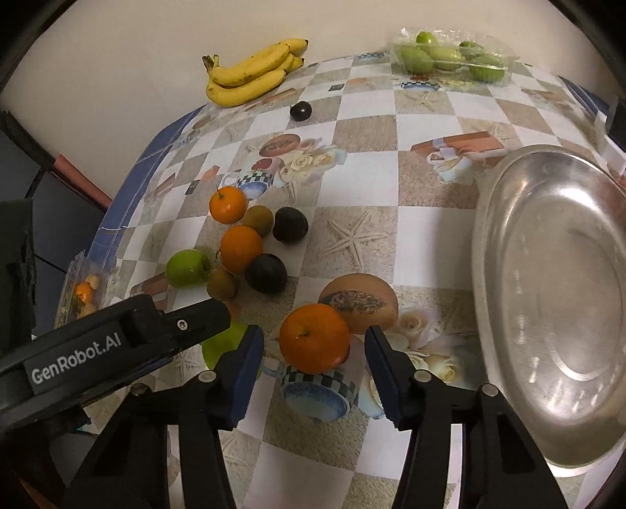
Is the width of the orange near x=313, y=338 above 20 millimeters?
Yep.
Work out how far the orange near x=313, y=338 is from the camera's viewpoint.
Approx. 4.7 inches.
